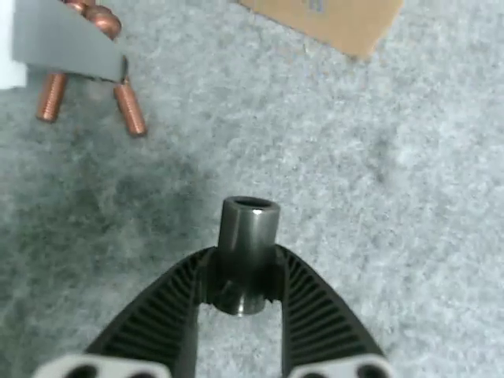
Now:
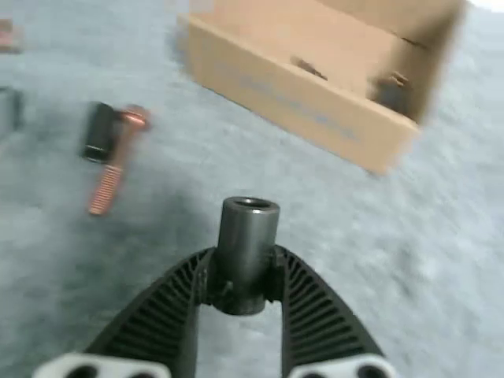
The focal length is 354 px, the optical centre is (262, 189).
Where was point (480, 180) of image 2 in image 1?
[472, 61]
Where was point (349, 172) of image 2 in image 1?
[328, 56]
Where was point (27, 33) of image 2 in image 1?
out of view
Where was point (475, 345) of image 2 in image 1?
[445, 227]
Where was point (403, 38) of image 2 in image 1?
out of view
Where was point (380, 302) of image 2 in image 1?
[352, 190]
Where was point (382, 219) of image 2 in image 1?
[360, 106]
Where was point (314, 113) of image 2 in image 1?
out of view
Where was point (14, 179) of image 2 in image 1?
out of view
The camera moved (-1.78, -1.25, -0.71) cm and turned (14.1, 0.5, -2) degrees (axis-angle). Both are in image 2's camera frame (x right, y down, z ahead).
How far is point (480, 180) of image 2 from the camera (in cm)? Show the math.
In image 1: (472, 61)
Lens distortion: small
Corrected for the turn = (472, 61) rotated by (-14.1, -0.5, 2) degrees = (460, 160)
Parallax in x = 460 - 480 = -20 px
Pixels from centre = 460 - 262 = 198 px
Depth = (focal length * move right - pixels from centre * move ahead) / parallax = (354 * (-1.78) - 198 * (-0.71)) / (-20) = (-630.12 - (-140.58)) / (-20) = -489.54 / (-20) = 24.5 cm
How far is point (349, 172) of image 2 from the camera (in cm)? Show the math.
In image 1: (328, 56)
Lens distortion: small
Corrected for the turn = (328, 56) rotated by (-14.1, -0.5, 2) degrees = (324, 151)
Parallax in x = 324 - 349 = -25 px
Pixels from centre = 324 - 262 = 62 px
Depth = (focal length * move right - pixels from centre * move ahead) / parallax = (354 * (-1.78) - 62 * (-0.71)) / (-25) = (-630.12 - (-44.02)) / (-25) = -586.1 / (-25) = 23.4 cm
